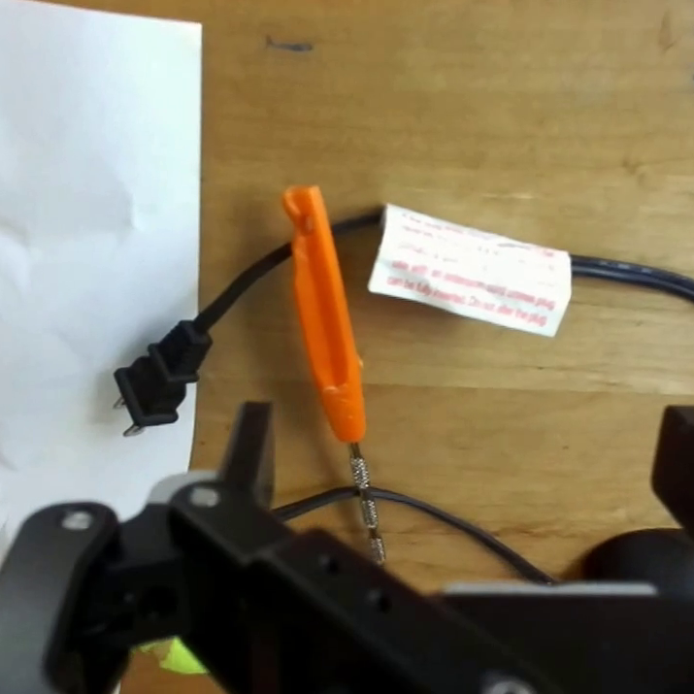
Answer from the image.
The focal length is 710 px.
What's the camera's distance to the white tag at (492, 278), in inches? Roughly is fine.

The white tag at (492, 278) is at a depth of 9 in.

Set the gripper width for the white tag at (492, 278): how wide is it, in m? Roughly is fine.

The estimated width of the white tag at (492, 278) is 0.03 m.

